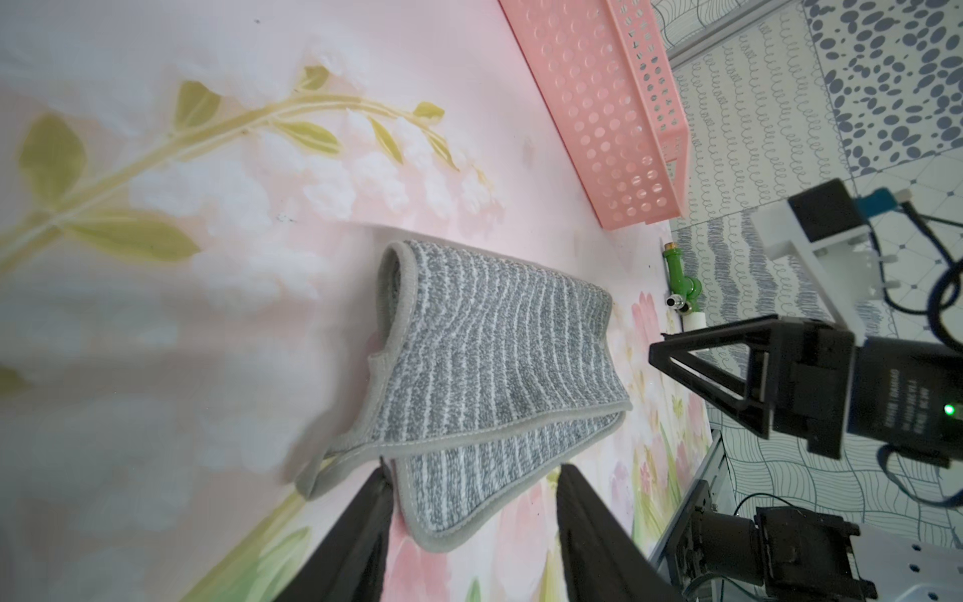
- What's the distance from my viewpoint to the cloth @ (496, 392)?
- 7.6 inches
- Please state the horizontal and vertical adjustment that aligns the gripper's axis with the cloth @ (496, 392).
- right: 0.5 inches; down: 1.8 inches
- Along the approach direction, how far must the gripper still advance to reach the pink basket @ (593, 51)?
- 11.8 inches
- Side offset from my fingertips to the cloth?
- right: 0.5 inches
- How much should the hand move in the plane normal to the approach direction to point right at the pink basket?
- right: 4.1 inches; up: 5.2 inches
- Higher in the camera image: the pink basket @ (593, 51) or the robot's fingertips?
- the pink basket @ (593, 51)
